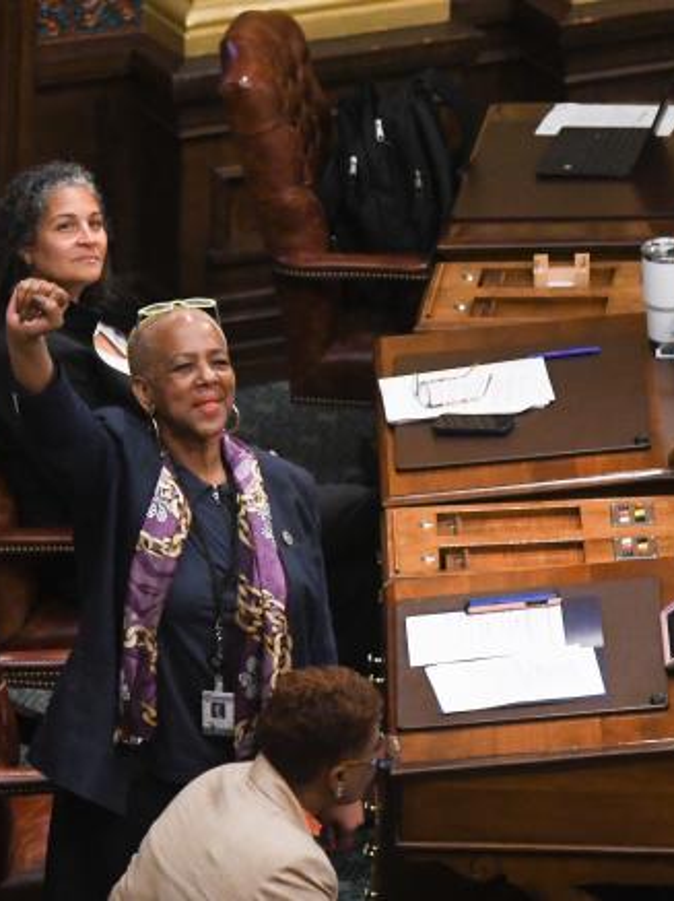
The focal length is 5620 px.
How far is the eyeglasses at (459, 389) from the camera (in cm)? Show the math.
Edges: (415, 394), (494, 382)
Real size ≈ 15.2 cm
Size in the image = √((494 - 415)² + (394 - 382)²) = 80 px
Depth = focal length × real size / size in the image = 5620 × 15.2 / 80 = 1067.8 cm
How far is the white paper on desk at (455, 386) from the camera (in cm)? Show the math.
Edges: (382, 405), (551, 381)
Real size ≈ 32.8 cm
Size in the image = √((551 - 382)² + (405 - 381)²) = 171 px
Depth = focal length × real size / size in the image = 5620 × 32.8 / 171 = 1078.0 cm
